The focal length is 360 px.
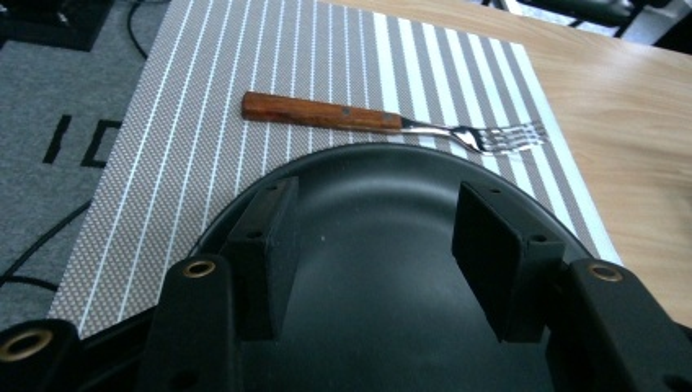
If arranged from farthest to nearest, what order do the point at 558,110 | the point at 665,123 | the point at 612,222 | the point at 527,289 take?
the point at 665,123 > the point at 558,110 > the point at 612,222 > the point at 527,289

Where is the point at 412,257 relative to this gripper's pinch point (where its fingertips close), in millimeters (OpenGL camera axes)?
(24, -24, -69)

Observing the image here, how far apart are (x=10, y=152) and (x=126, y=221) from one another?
0.878 meters

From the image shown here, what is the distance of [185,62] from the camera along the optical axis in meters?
0.224

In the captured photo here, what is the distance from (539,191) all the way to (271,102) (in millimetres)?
187

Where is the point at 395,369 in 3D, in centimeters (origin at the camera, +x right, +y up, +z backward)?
(2.2, -7.5, -15.4)

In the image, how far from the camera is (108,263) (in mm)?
154

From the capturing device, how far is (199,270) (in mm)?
71

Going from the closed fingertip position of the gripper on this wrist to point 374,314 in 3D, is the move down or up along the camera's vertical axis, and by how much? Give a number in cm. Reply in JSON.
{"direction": "down", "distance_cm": 4.7}

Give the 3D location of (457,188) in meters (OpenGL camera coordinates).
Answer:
(0.063, 0.004, -0.199)

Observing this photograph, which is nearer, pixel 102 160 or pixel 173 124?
pixel 173 124

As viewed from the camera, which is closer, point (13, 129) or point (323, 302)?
point (323, 302)

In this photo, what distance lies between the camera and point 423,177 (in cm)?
19.7

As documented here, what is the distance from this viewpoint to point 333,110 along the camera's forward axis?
0.722ft

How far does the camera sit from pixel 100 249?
15.6 centimetres

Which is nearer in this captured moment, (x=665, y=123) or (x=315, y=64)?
(x=315, y=64)

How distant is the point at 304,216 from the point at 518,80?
24.2 cm

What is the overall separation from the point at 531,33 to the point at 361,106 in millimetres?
236

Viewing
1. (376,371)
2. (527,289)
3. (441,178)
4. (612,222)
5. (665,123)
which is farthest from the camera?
(665,123)

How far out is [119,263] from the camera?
155 millimetres

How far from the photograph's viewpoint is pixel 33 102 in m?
0.841

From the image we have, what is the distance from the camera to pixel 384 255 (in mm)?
179

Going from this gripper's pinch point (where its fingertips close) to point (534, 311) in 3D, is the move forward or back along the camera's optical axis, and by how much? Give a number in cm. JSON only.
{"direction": "back", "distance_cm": 3.7}

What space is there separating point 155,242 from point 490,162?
0.209m

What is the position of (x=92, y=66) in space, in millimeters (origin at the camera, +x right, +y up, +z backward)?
(-674, 346, -932)

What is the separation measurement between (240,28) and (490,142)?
197 millimetres

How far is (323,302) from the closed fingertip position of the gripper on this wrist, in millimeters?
65
